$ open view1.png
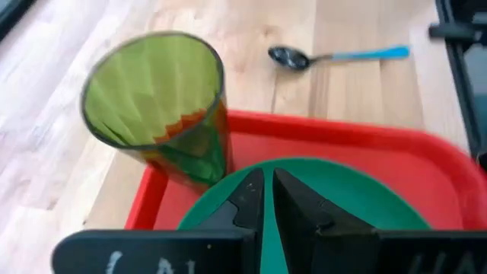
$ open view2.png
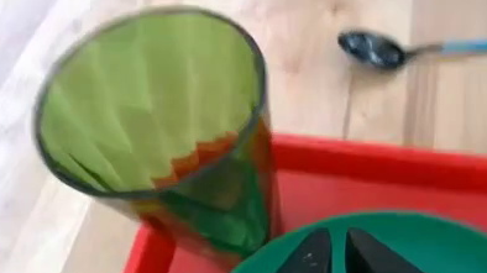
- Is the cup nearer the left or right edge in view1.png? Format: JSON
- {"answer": "left"}
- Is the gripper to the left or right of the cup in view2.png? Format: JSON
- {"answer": "right"}
